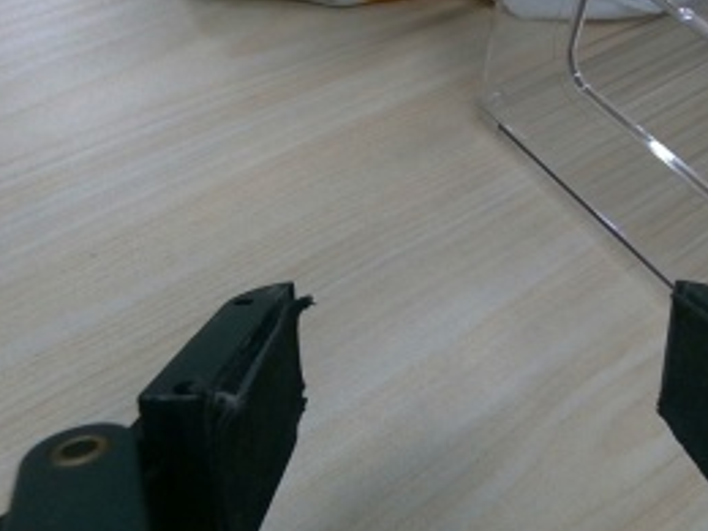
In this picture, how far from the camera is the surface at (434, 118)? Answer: 19.6 centimeters
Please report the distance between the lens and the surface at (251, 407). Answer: 7.6 centimeters
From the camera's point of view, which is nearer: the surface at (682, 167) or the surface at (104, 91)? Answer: The surface at (682, 167)
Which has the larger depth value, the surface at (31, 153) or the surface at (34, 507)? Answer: The surface at (31, 153)
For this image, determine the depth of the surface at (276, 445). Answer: 8.7 centimeters
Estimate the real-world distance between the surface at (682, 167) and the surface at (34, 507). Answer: 18.9 centimeters
